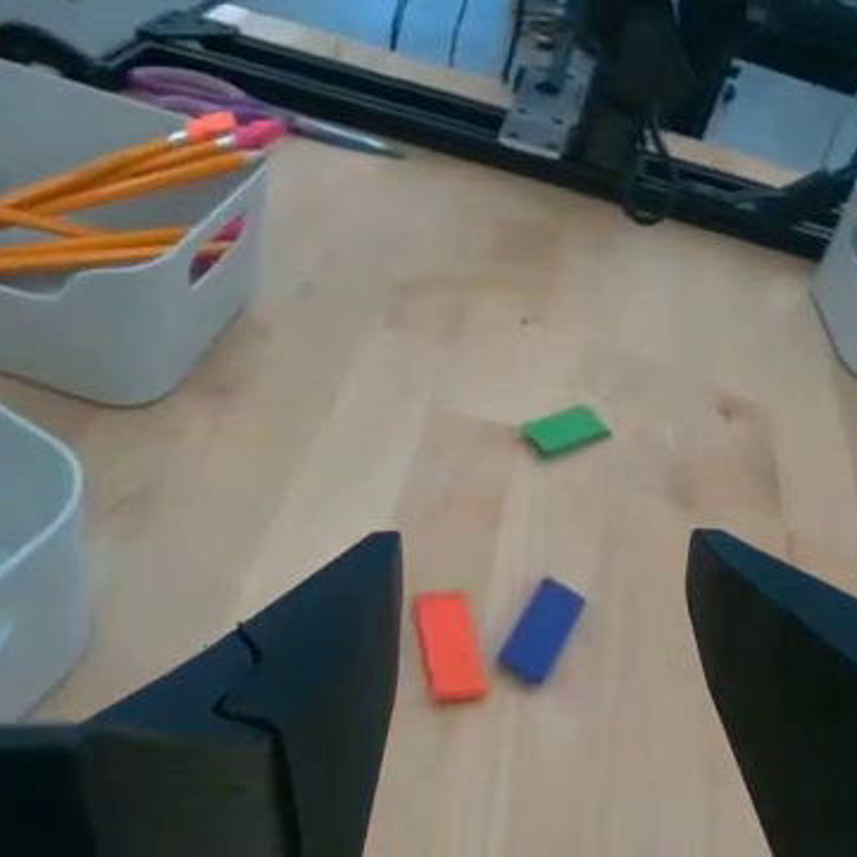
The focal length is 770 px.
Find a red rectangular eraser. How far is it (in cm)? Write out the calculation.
Pixel: (443, 617)
Endpoints: (437, 592), (463, 701)
Span in the image = sqrt((463 - 437)^2 + (701 - 592)^2) = 112 px
Real span: about 4.5 cm
Depth = focal length * real span / span in the image = 770 * 4.5 / 112 = 30.9 cm
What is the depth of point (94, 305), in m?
0.309
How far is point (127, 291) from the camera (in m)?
0.308
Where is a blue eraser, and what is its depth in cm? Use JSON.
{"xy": [534, 643], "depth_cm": 30.5}
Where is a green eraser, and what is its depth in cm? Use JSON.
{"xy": [565, 429], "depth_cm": 39.9}
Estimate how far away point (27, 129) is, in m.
0.399
